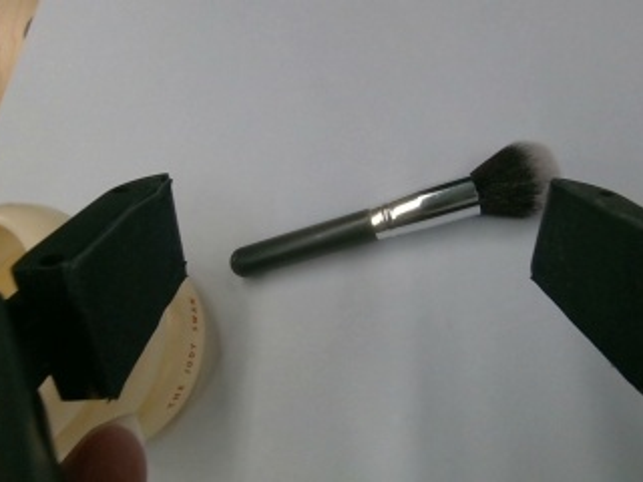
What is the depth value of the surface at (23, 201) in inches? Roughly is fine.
13 inches

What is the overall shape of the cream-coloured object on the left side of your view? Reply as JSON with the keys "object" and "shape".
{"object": "cream-coloured object", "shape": "round"}

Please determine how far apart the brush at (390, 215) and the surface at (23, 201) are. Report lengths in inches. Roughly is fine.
11 inches

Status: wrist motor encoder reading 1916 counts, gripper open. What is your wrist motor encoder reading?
1916 counts

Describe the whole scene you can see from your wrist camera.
A makeup brush with a dark handle and a silver metal band lies on a plain, pale surface between two black gripper fingers. On the left is a round cream-coloured object with small reddish lettering, partly hidden by the gripper. A fingertip shows at the bottom left, and a bit of brown surface is visible in the top left corner.

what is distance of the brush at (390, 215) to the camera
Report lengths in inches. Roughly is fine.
8 inches

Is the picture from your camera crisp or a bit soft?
A bit soft

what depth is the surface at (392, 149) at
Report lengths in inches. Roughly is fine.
9 inches

